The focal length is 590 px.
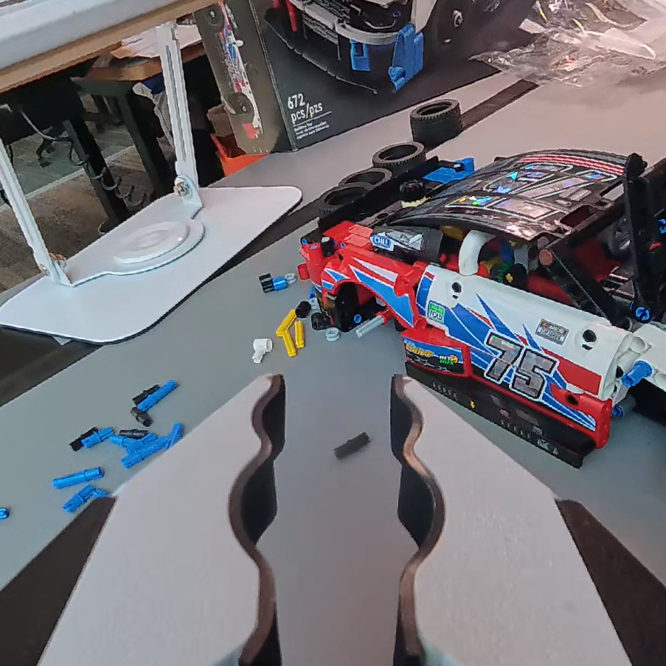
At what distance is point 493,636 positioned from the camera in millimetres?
67

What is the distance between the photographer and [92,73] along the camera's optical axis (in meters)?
1.82

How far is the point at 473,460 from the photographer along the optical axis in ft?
0.33

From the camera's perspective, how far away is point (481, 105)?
0.60 metres

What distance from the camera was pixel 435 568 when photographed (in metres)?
0.08

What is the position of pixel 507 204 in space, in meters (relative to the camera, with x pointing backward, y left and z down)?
(-0.250, -0.071, -0.048)

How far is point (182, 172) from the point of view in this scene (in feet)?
1.77

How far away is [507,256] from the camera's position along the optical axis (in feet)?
0.93

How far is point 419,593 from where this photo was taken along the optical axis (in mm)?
73

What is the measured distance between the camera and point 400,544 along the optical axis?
0.21m
